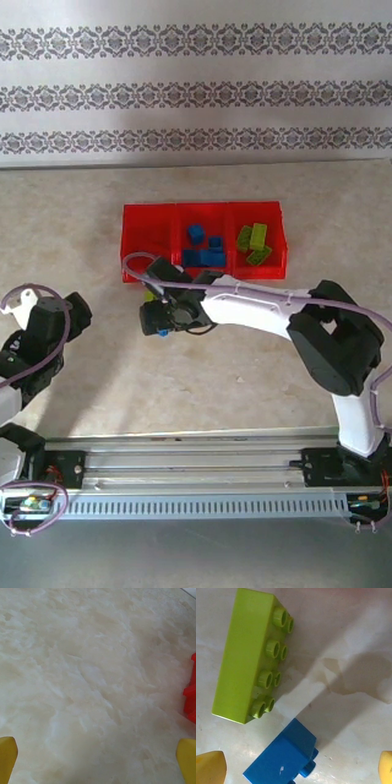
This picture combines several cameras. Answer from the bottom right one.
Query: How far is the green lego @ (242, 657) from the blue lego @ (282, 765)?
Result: 5.5 centimeters
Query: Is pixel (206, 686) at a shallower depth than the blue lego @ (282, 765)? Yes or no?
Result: no
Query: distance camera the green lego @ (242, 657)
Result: 9.3 centimeters
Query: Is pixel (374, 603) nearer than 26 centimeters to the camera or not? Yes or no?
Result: yes
